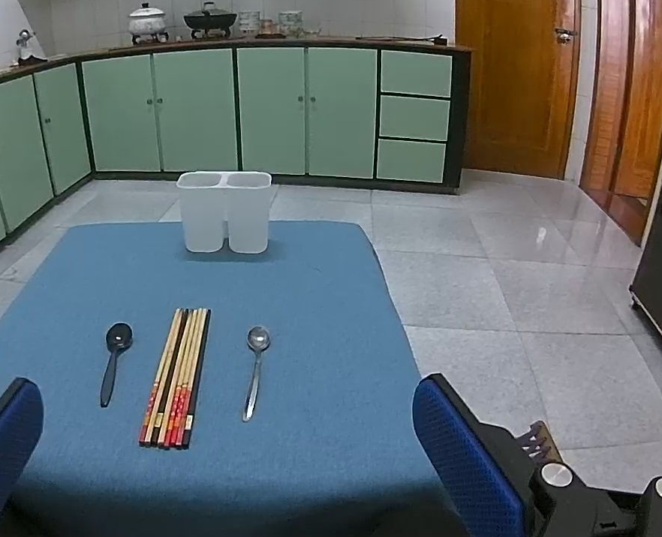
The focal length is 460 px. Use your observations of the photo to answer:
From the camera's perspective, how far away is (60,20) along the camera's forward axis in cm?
247.7

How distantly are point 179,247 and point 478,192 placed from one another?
6.983ft

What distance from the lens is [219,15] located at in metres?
2.217

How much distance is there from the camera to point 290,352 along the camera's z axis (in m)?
0.569

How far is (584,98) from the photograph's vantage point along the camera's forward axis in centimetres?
259.8

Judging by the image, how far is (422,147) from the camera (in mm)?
2354

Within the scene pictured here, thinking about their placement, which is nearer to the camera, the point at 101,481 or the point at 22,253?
the point at 101,481

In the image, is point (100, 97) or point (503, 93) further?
point (503, 93)

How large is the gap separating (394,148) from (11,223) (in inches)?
77.33

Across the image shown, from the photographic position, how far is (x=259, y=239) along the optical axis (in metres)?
0.765

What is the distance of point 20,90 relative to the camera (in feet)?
5.575

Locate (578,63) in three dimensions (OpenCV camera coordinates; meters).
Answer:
(1.721, -1.287, 2.526)

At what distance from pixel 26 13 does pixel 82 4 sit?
0.407 meters

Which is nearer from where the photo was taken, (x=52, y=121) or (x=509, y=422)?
(x=509, y=422)

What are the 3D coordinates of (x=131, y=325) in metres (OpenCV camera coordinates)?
(-0.269, 0.081, 0.585)

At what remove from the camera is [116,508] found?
37.3cm

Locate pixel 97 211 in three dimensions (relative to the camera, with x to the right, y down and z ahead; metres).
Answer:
(-1.173, -0.286, 2.104)

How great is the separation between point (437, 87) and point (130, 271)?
196.0 cm

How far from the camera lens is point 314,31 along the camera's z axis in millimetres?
2544

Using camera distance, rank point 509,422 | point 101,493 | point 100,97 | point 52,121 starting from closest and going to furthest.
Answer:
point 101,493
point 509,422
point 52,121
point 100,97

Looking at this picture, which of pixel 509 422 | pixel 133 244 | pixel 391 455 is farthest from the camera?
pixel 509 422

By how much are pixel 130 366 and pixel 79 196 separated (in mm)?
2184

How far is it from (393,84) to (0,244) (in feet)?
6.893
